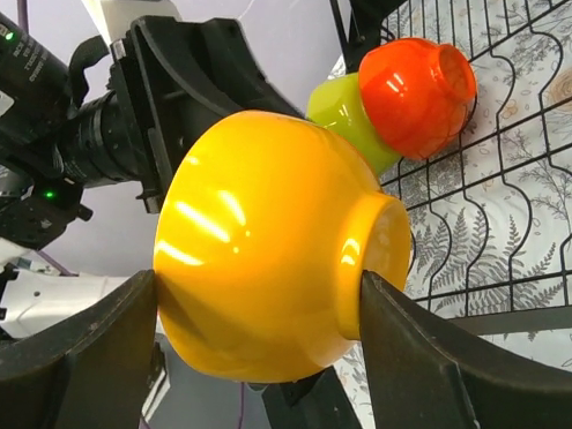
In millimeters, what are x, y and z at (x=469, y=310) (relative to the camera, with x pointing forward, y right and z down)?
(370, 148, 78)

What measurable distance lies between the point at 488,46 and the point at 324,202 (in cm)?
38.3

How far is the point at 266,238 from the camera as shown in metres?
0.139

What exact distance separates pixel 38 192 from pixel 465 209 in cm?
34.2

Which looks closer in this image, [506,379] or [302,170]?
[506,379]

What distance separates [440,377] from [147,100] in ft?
0.664

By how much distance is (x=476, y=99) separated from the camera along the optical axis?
1.420 feet

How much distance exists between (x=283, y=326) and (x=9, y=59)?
21.5cm

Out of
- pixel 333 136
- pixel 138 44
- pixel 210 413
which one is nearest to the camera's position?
pixel 333 136

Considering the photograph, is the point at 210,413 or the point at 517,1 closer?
the point at 517,1

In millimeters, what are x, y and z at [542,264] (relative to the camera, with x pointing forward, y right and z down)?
(334, 185, 36)

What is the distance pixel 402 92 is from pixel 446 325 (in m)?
0.309

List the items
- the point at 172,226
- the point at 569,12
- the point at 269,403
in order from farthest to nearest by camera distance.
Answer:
the point at 269,403 → the point at 569,12 → the point at 172,226

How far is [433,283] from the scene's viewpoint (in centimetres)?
40.9

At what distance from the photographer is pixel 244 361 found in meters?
0.149

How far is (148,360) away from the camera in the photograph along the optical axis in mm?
122

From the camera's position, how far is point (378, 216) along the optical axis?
149 millimetres

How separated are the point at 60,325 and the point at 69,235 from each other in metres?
0.751

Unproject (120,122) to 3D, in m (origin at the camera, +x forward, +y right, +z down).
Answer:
(0.249, -0.092, -0.051)

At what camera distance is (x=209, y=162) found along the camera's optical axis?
0.491 feet

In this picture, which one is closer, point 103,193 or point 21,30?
point 21,30

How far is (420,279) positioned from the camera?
423 mm

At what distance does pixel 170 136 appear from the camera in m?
0.223
